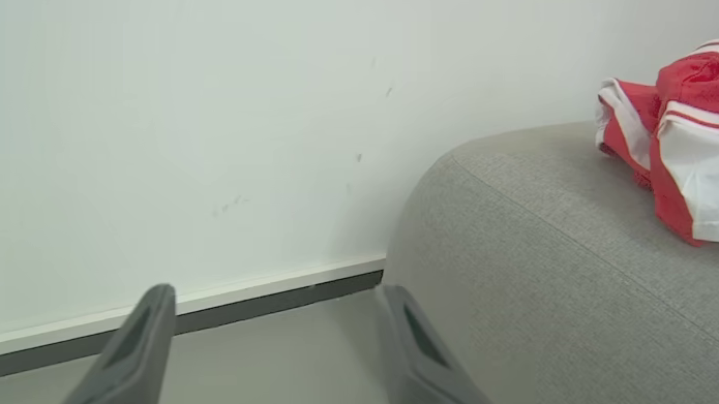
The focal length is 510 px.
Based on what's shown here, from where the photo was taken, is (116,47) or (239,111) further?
(239,111)

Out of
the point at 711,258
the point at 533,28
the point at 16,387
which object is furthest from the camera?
the point at 533,28

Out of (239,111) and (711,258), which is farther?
(239,111)

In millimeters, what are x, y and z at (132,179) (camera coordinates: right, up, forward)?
(-262, 30, 563)

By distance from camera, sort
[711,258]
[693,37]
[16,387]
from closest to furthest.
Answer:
1. [711,258]
2. [16,387]
3. [693,37]

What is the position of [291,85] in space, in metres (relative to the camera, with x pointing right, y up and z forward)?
(-0.082, 0.140, 0.625)

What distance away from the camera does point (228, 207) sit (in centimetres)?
64.8

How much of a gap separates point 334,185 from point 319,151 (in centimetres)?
6.2

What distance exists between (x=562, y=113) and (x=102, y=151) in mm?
720

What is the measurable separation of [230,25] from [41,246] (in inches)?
13.09

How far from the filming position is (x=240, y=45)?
570 millimetres

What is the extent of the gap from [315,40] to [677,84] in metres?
0.357

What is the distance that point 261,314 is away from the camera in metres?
0.758

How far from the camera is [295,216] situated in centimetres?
71.6

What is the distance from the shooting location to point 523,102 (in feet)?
2.786

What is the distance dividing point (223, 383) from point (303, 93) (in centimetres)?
39.4

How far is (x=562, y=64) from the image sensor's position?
0.852 meters

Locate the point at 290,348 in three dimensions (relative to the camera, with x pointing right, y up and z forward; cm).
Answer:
(-9.8, -21.7, 71.7)

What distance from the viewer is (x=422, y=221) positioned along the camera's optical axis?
1.997 feet

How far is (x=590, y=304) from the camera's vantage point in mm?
454

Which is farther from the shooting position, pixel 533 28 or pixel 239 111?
pixel 533 28

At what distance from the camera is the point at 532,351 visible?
48.6 centimetres

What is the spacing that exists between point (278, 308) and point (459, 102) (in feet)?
1.331
